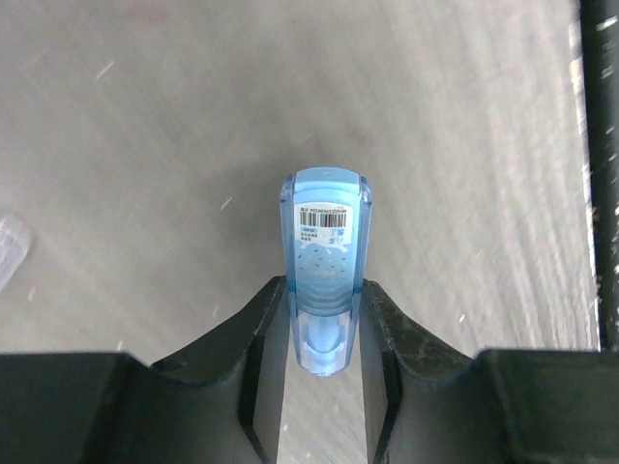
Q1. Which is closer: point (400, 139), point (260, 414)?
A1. point (260, 414)

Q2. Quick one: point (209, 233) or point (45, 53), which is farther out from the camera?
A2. point (209, 233)

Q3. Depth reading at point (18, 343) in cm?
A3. roughly 20.6 centimeters

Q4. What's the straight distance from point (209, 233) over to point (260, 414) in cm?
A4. roughly 9.5 centimeters

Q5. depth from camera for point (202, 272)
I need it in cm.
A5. roughly 17.5 centimeters

